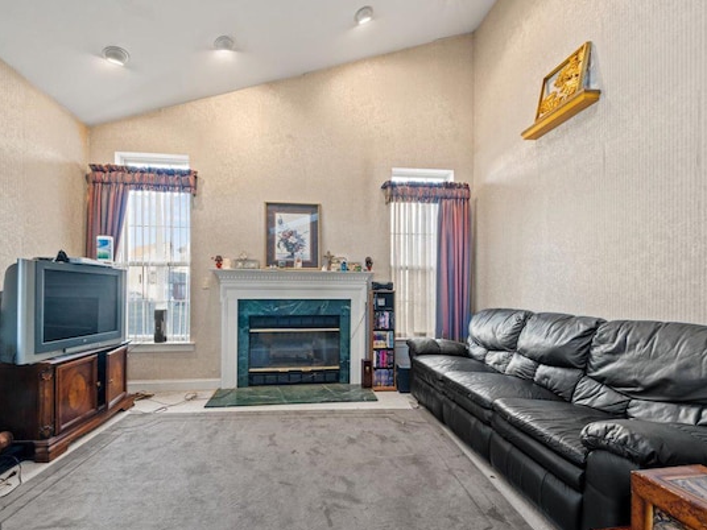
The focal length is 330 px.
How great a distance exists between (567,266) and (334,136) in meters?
2.94

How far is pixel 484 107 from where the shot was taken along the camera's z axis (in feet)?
14.0

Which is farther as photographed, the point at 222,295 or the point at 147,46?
the point at 222,295

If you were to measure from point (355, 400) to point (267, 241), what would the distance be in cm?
209

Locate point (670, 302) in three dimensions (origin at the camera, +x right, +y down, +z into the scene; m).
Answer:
(1.93, 0.23, 2.16)

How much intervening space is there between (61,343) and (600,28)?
4.76 meters

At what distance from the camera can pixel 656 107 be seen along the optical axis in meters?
2.27

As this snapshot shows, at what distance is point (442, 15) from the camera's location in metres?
3.95

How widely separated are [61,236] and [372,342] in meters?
3.56

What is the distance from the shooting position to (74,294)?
2.52 m

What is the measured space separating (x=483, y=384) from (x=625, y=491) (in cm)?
115

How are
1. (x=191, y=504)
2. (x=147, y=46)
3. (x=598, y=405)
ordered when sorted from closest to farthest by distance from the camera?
(x=191, y=504)
(x=598, y=405)
(x=147, y=46)

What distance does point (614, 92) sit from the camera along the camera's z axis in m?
2.57

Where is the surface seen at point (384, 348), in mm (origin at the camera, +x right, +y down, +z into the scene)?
(352, 1006, 3950)

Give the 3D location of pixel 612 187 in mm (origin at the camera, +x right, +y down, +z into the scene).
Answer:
(1880, -560, 2556)

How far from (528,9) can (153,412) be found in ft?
17.9

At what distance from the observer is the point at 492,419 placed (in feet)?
7.18

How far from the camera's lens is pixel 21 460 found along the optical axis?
2.09m

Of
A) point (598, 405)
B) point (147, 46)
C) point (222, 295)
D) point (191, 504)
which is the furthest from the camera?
point (222, 295)

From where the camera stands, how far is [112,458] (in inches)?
86.2

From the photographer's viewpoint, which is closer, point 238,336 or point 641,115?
point 641,115

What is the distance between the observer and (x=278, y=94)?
4.11 m
